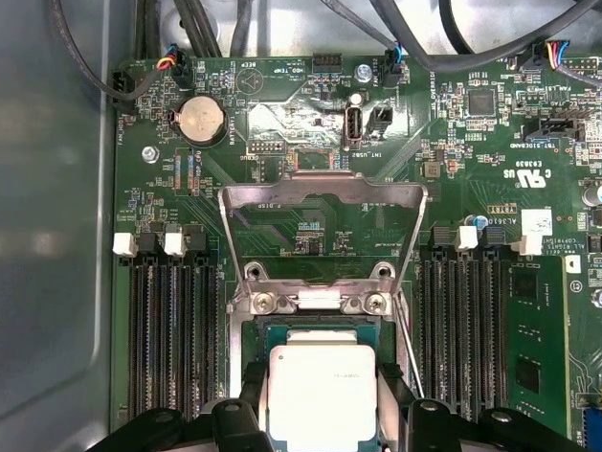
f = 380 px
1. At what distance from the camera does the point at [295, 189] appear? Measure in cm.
11.2
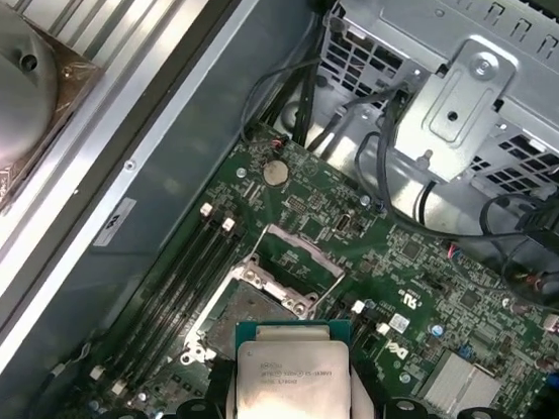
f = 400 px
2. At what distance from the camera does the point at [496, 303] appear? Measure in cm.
31.2
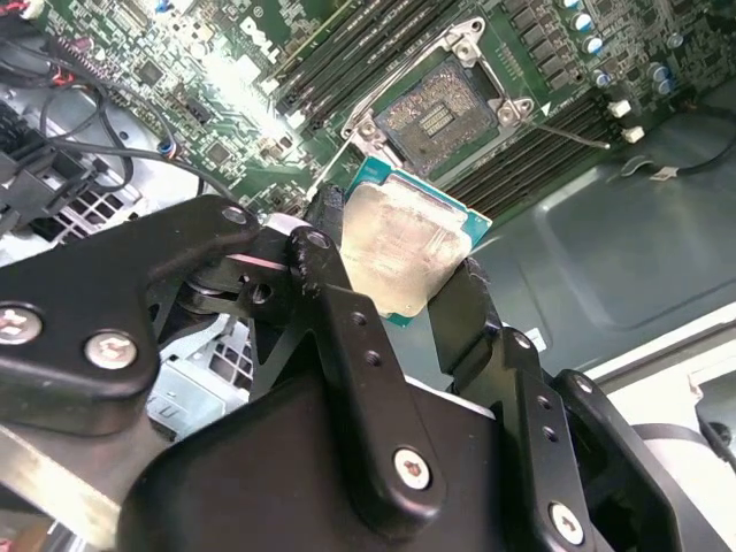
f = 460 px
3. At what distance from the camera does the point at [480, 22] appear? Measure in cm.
24.8
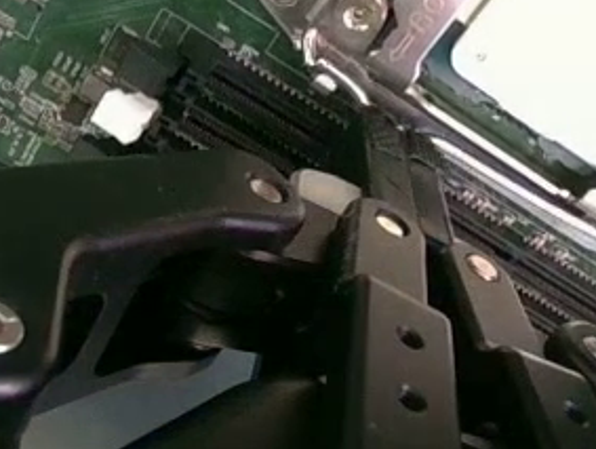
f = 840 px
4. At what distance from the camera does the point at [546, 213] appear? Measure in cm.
16.2
